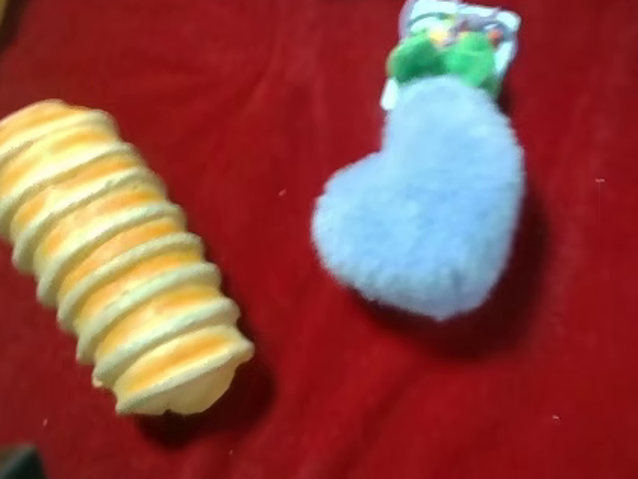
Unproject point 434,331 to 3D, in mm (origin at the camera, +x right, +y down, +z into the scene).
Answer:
(46, 37, 367)

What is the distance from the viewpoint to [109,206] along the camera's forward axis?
368 millimetres

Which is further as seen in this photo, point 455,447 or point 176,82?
point 176,82

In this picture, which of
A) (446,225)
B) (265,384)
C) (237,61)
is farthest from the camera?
(237,61)

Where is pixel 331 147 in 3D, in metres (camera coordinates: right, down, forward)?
(0.005, -0.040, 0.406)

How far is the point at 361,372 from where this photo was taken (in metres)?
0.37

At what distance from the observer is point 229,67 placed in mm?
428

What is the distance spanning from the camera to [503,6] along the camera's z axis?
416 mm

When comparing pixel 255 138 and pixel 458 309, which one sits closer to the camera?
pixel 458 309

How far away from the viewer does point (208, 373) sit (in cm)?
34.4

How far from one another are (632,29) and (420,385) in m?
0.18

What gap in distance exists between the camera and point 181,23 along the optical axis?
17.34 inches

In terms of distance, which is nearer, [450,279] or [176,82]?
[450,279]

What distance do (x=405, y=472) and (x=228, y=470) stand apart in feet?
0.23

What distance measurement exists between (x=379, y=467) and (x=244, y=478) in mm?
53

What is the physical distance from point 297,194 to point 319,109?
0.04 meters

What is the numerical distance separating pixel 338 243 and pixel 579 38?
0.15 m

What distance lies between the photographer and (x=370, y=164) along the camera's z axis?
34.8 centimetres

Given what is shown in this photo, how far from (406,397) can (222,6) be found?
0.20 metres

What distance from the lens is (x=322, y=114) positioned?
0.41 metres

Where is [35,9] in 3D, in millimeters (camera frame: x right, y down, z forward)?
(-134, -109, 456)

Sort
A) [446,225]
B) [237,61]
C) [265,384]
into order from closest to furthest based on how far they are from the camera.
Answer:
[446,225] < [265,384] < [237,61]

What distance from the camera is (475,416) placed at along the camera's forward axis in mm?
353
